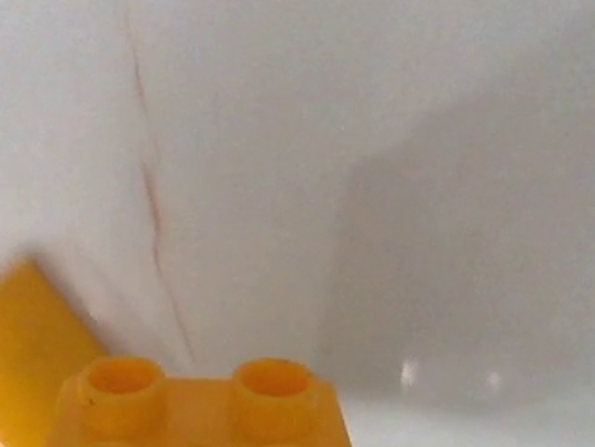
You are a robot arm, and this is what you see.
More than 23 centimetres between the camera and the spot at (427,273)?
No.

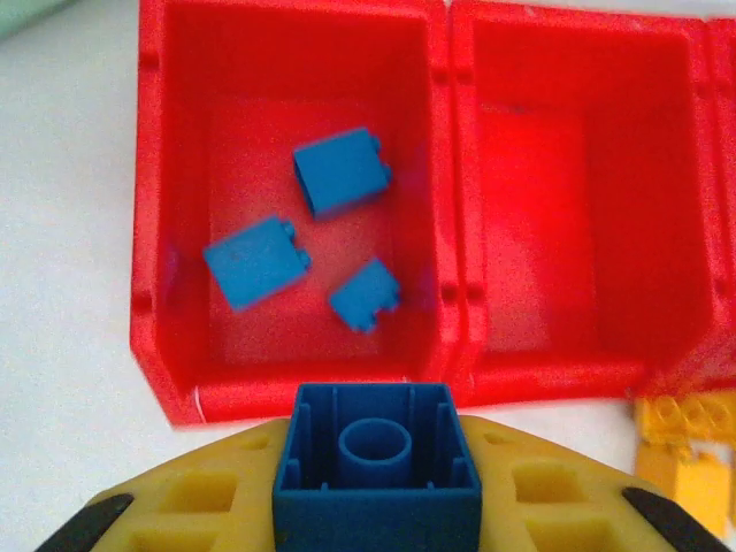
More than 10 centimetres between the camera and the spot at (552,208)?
Yes.

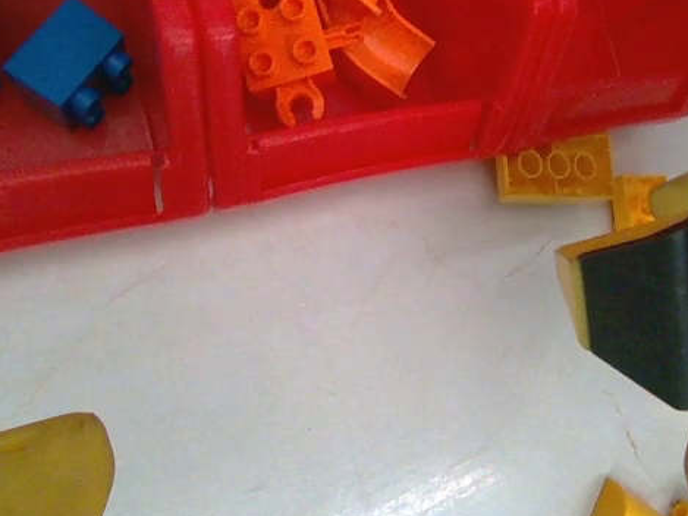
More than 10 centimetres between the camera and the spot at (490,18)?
Yes.

